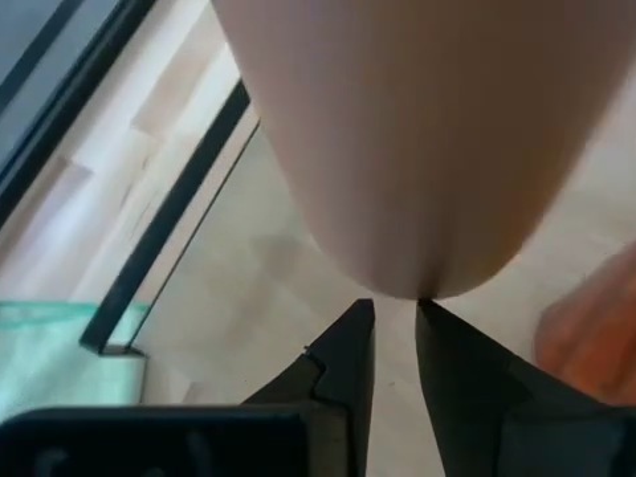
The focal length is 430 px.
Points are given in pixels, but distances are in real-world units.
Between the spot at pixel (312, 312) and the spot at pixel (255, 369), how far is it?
About 3.8 centimetres, straight-line.
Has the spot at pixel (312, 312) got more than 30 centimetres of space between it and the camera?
no
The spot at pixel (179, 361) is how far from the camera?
That's 21.4 centimetres.
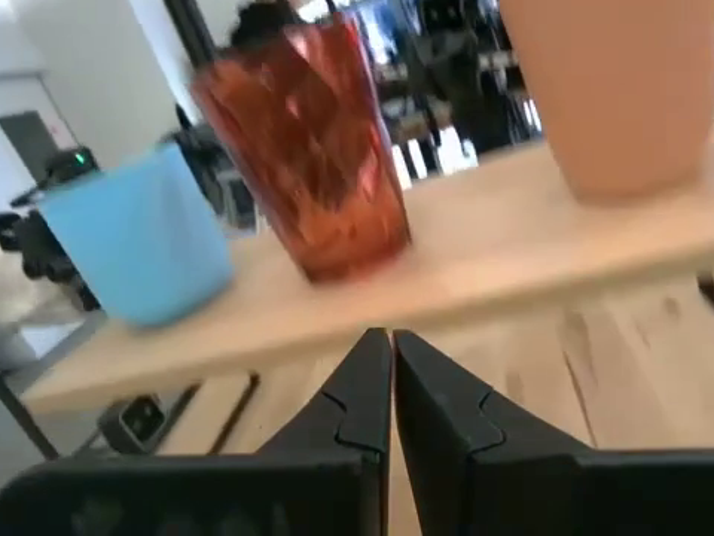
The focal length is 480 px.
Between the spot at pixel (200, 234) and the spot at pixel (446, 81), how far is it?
About 34.0 centimetres, straight-line.
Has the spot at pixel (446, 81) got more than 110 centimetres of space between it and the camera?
no
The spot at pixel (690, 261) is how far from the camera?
That's 16.2 centimetres.
